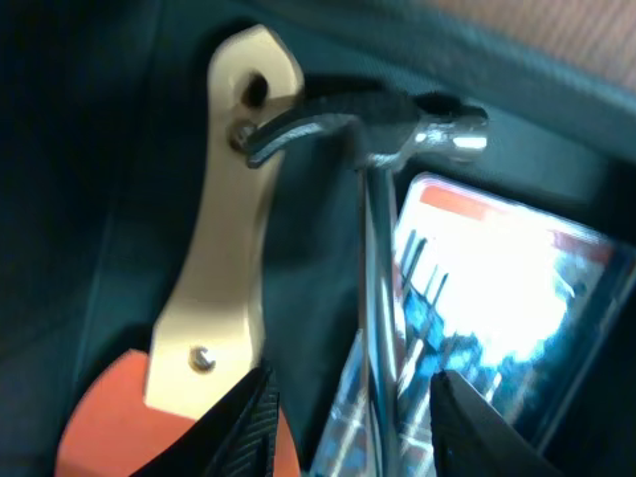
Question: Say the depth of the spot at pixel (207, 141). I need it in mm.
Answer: 139 mm

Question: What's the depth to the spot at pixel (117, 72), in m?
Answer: 0.131 m

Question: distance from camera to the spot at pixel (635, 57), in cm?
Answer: 11.8 cm

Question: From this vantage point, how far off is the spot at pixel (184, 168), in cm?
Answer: 14.3 cm

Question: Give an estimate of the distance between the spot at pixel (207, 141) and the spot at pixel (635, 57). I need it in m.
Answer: 0.132 m

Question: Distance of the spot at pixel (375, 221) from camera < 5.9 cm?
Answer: no

